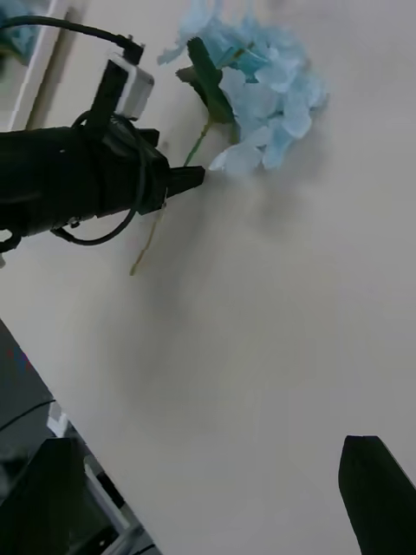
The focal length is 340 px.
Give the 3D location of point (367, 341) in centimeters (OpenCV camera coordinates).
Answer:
(14.3, 5.4, 29.4)

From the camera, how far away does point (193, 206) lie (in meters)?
0.400

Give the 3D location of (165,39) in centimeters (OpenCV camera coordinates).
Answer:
(-4.9, -31.0, 43.6)

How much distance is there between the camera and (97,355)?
0.478 meters

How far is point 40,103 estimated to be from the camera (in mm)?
586

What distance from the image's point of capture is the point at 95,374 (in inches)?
18.84

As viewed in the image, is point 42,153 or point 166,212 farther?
point 166,212

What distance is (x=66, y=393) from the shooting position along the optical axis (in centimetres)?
51.3

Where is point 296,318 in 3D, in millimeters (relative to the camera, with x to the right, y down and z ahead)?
(90, 39, 329)

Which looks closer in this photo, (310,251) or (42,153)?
(42,153)

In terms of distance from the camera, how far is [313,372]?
318 millimetres

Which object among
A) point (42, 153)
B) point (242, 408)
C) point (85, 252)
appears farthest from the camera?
point (85, 252)

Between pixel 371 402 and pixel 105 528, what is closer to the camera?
pixel 371 402

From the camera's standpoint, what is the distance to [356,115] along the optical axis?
1.009ft

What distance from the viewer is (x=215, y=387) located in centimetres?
37.4

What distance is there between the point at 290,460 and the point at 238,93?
0.343 meters

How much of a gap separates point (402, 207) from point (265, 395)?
0.702 ft

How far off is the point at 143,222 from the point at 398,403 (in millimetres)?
338

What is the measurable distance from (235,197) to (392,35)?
19.6cm

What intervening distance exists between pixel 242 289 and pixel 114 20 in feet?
1.459

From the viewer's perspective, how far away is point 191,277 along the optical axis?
1.302ft

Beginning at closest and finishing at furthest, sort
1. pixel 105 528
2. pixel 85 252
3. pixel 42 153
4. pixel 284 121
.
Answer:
pixel 42 153
pixel 284 121
pixel 85 252
pixel 105 528

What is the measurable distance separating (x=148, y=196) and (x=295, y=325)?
0.628 ft
